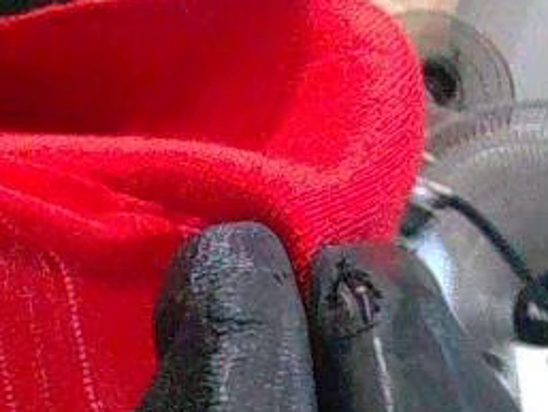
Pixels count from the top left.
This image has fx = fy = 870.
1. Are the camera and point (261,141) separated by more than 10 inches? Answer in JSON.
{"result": false}
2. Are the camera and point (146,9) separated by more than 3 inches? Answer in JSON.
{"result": true}
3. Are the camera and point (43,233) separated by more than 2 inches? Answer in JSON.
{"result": true}
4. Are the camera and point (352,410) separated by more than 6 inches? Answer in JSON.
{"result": false}
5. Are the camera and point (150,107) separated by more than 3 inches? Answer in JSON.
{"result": true}
